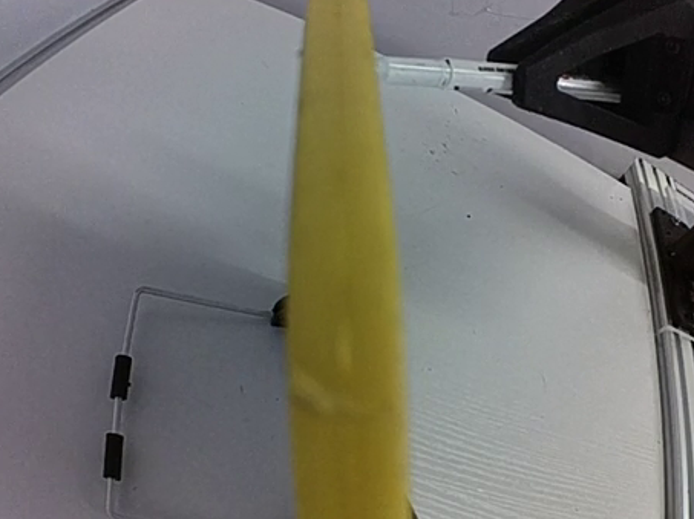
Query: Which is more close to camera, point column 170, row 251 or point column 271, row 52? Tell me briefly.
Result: Point column 170, row 251 is closer.
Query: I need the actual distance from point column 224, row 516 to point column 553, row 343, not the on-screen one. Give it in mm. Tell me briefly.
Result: Straight line: 316 millimetres.
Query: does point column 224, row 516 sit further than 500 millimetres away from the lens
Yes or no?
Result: No.
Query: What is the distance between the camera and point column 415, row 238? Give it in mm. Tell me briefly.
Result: About 463 millimetres from the camera.
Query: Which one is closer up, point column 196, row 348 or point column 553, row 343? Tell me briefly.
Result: Going with point column 196, row 348.
